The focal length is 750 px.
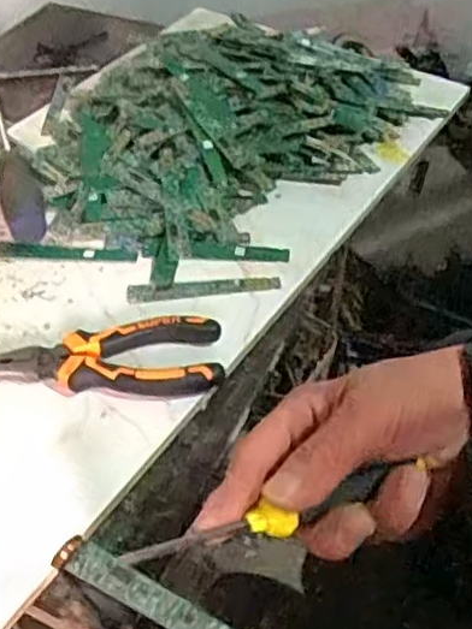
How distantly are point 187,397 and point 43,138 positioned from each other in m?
0.283

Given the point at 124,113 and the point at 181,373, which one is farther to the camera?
the point at 124,113

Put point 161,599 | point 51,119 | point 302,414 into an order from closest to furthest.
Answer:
1. point 161,599
2. point 302,414
3. point 51,119

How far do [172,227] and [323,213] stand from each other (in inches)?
4.40

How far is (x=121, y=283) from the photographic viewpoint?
0.493 m

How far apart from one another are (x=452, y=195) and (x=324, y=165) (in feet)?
2.216

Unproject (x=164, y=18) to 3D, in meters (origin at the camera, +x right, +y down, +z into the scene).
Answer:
(-0.138, -0.572, 1.430)

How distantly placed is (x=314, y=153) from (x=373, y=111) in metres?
0.078

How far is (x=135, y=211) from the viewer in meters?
0.525

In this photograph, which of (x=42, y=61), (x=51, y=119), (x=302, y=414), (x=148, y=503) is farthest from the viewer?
(x=42, y=61)

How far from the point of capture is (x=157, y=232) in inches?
20.27

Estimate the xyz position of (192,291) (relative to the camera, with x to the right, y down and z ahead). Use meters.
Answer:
(-0.029, -0.015, 0.489)

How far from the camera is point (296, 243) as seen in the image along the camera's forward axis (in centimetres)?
51.9

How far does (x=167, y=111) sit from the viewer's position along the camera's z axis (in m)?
0.563

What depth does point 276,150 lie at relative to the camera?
0.555 metres

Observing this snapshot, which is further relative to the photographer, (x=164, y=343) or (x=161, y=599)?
(x=164, y=343)

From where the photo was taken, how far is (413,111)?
24.25 inches

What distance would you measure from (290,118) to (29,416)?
302 mm

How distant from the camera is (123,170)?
21.27 inches

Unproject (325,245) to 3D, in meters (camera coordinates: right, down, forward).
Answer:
(0.061, -0.048, 0.520)

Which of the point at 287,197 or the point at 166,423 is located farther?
the point at 287,197

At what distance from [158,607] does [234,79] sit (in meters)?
0.406

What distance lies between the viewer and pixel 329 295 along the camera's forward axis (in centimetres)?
99.6
